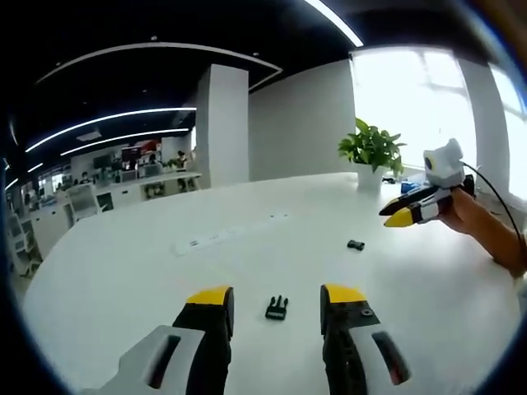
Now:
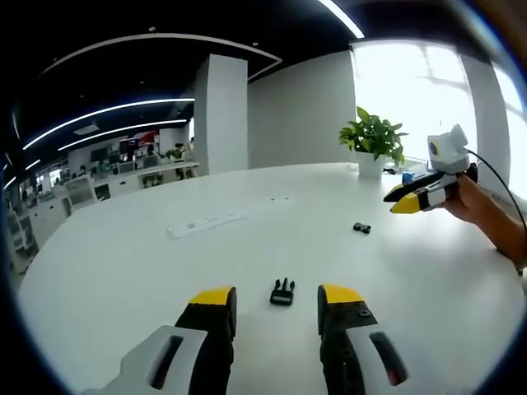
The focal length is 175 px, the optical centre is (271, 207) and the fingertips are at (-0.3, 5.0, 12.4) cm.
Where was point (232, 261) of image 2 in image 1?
[232, 278]
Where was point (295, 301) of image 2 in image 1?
[287, 316]
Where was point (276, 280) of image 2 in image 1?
[271, 297]
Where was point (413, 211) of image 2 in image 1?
[406, 224]
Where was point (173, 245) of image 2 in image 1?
[175, 261]
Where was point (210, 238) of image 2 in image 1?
[211, 255]
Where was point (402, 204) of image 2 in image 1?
[395, 218]
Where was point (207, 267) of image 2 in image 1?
[209, 283]
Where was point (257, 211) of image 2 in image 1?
[256, 228]
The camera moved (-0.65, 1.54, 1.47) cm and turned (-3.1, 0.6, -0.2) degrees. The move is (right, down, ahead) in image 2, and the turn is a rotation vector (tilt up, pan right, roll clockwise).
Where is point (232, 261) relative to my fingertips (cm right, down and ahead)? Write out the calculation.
Same point in image 1: (232, 278)
Lens distortion: small
Without the rotation = (232, 278) rotated by (3.1, -0.6, 0.2) degrees = (231, 267)
Parallax in y = 267 − 261 = 6 px, too small to triangulate
Depth ≈ 20.1 cm
Right of the camera ≈ -4.7 cm
Down from the camera ≈ 6.5 cm
From the fingertips = (right, down, depth) − fingertips = (-4.7, 6.5, 20.1) − (-0.3, 5.0, 12.4) = (-4.4, 1.5, 7.7) cm
Is that point where the fingertips would close? no
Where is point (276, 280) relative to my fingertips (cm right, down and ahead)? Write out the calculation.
Same point in image 1: (271, 297)
Lens distortion: small
Without the rotation = (271, 297) rotated by (3.1, -0.6, 0.2) degrees = (269, 285)
Parallax in x = 269 − 276 = -7 px, too small to triangulate
Depth ≈ 16.9 cm
Right of the camera ≈ 0.5 cm
Down from the camera ≈ 7.5 cm
From the fingertips = (right, down, depth) − fingertips = (0.5, 7.5, 16.9) − (-0.3, 5.0, 12.4) = (0.8, 2.5, 4.5) cm
Is that point where the fingertips would close? no
